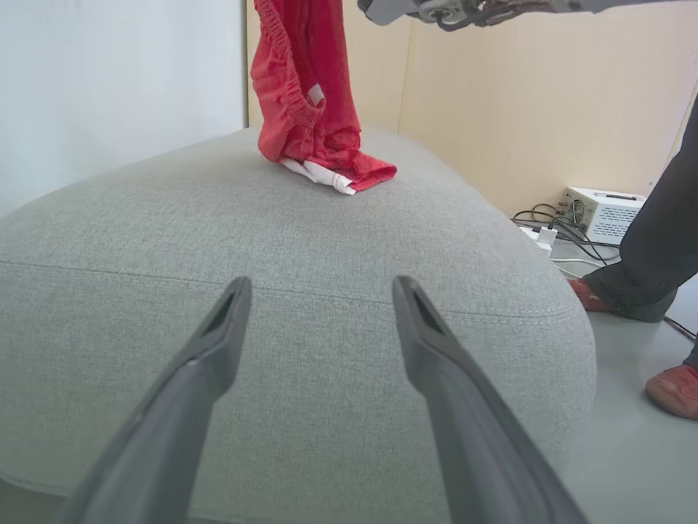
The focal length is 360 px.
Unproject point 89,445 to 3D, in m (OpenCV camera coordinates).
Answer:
(-0.196, 0.139, 0.250)

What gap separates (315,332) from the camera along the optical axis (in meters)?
0.240

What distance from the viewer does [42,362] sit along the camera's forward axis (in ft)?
0.750

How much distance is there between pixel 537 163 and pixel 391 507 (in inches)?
54.83

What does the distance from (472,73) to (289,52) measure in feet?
3.667

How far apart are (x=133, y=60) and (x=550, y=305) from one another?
688mm

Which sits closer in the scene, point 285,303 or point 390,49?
point 285,303

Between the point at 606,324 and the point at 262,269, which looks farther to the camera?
the point at 606,324

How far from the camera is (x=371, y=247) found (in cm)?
28.0

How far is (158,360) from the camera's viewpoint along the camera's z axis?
23.0 centimetres

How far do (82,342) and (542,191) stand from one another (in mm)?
1534

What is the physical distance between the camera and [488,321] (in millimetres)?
252

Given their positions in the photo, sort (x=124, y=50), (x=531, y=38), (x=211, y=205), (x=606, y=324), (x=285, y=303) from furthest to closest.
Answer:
(x=531, y=38)
(x=606, y=324)
(x=124, y=50)
(x=211, y=205)
(x=285, y=303)

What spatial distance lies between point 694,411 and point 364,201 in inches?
25.87

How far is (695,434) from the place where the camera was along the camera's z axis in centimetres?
56.4

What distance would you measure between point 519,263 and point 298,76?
0.838 feet

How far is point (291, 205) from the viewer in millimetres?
316

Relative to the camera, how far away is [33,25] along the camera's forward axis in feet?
1.194

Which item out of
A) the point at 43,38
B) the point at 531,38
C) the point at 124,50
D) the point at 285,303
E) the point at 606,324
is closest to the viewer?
the point at 285,303

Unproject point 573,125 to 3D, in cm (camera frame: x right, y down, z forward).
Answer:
(79.7, -48.6, 130.5)

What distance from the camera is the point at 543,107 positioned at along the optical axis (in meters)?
1.274

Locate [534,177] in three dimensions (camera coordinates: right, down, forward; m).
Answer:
(0.696, -0.316, 1.386)

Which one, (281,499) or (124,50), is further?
(124,50)
